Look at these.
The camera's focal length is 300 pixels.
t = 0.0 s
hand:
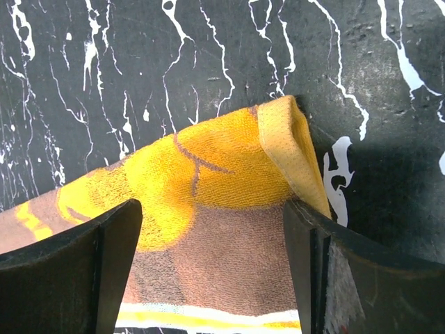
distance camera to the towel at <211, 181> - 164 mm
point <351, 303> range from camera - 71 mm
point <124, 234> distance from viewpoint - 124 mm
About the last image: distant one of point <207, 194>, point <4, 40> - Point <4, 40>
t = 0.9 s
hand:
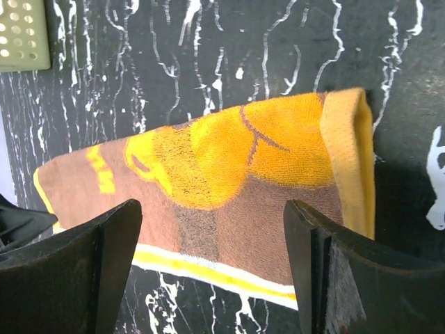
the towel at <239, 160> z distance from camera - 193 mm
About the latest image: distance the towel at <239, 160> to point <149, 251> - 165 mm
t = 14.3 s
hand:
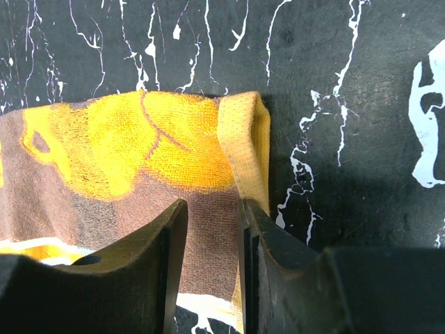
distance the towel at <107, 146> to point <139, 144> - 29 mm
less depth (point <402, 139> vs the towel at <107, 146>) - Point <402, 139>
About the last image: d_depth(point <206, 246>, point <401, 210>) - 49 mm
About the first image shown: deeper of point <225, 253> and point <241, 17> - Point <225, 253>
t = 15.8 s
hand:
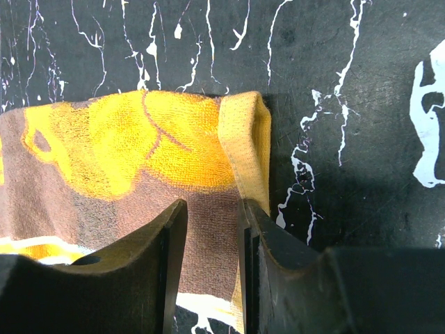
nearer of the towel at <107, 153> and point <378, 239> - Point <378, 239>
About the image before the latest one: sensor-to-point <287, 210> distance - 143 mm
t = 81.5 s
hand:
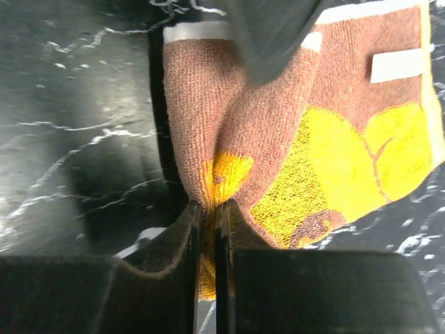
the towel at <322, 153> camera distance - 177 mm
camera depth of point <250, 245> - 86 mm
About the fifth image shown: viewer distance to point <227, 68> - 130 mm
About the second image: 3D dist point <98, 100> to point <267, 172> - 242 mm
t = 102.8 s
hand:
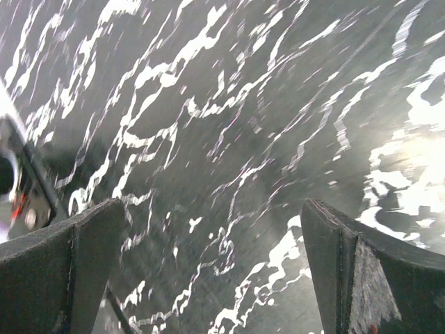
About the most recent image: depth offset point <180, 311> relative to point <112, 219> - 138 mm
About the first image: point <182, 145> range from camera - 165 mm
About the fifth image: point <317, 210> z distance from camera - 179 mm
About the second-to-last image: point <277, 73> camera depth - 116 mm
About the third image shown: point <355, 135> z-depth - 122 mm
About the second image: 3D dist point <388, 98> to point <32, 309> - 152 mm
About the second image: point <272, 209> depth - 188 mm
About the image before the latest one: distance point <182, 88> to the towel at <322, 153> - 95 mm
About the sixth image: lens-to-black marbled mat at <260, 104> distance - 244 mm
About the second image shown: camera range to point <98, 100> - 339 mm
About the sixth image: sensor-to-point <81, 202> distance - 354 mm
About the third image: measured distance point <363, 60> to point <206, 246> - 118 mm
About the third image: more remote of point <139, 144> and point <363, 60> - Point <139, 144>
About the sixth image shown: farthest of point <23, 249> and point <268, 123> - Point <268, 123>
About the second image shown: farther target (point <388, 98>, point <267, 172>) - Point <267, 172>
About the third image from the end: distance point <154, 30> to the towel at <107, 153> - 82 mm
